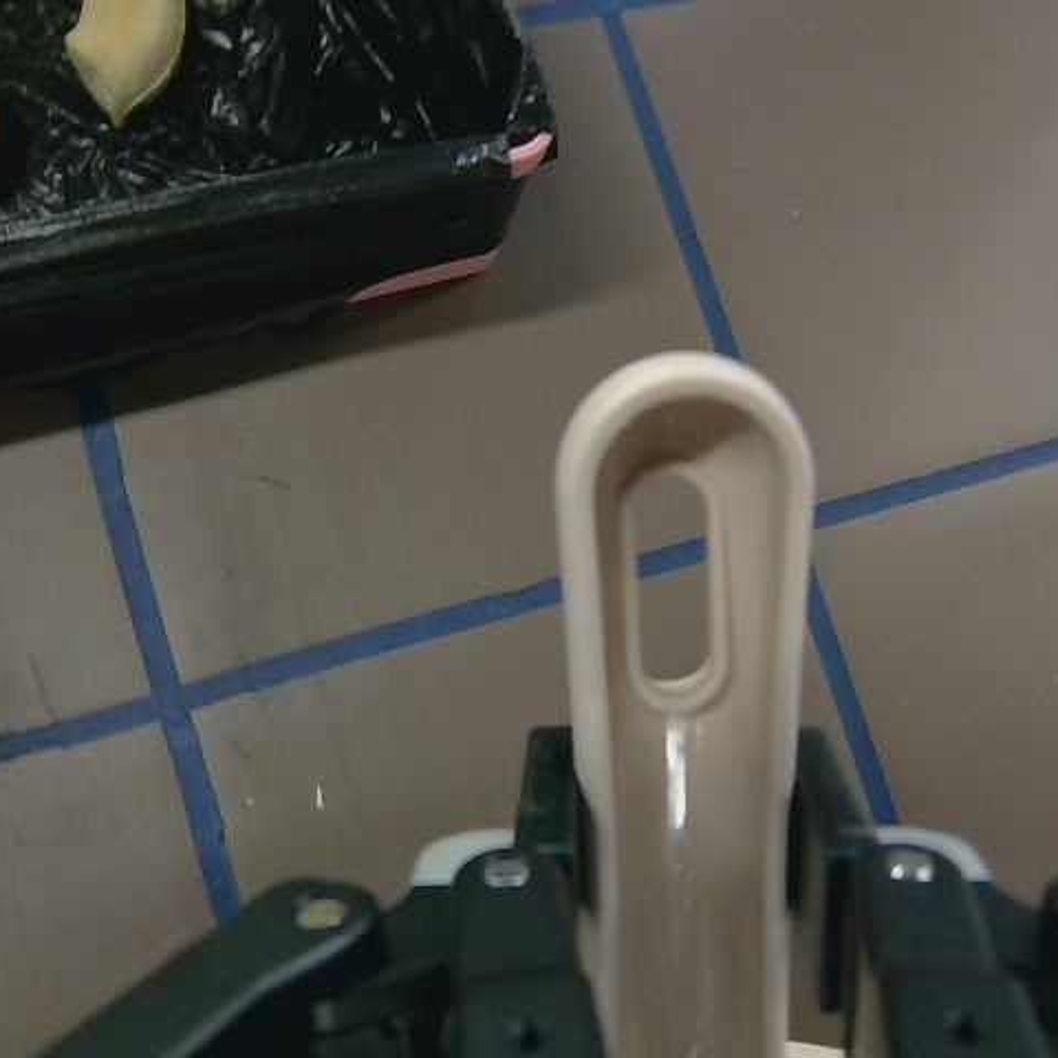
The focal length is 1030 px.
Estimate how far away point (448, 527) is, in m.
0.388
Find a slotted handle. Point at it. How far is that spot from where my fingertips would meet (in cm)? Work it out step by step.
Where the fingertips would meet: pixel (681, 777), depth: about 15.9 cm
Slotted handle: pixel (686, 761), depth: about 14.8 cm
Forward = object depth - fingertip depth = 14.8 - 15.9 = -1.1 cm
Right of the fingertips: about 0.0 cm
Down from the fingertips: about -0.5 cm
Total distance = sqrt(forward^2 + right^2 + down^2) = sqrt((-1.1)^2 + 0.0^2 + (-0.5)^2) = 1.2 cm
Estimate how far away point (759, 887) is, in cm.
14.6
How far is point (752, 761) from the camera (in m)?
0.142
